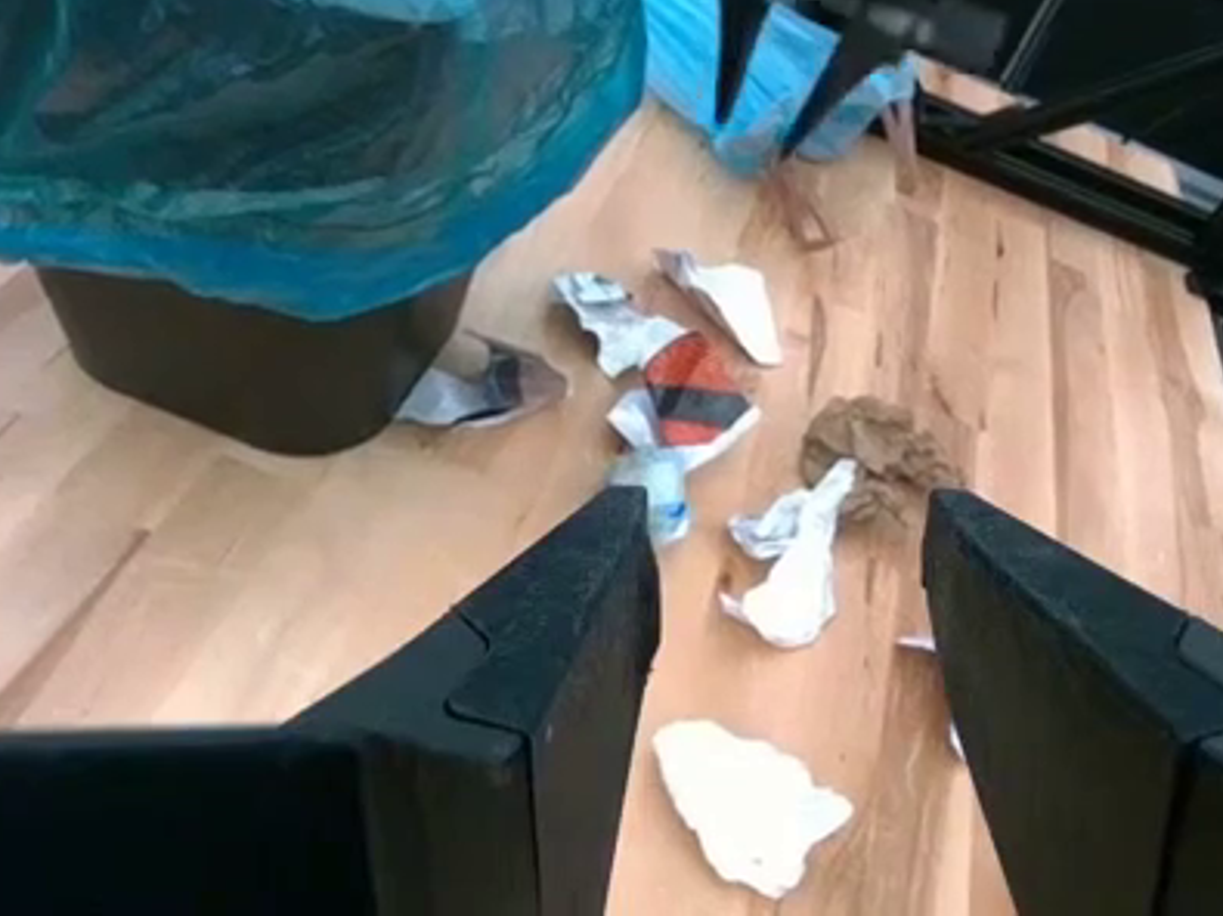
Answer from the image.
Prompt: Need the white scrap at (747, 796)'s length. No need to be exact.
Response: 7 centimeters

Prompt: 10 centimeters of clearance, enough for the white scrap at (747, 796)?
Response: Yes

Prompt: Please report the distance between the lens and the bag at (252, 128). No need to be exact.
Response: 28 centimeters

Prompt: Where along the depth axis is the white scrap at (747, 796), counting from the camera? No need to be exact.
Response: 38 centimeters

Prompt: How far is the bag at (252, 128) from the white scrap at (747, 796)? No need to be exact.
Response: 29 centimeters

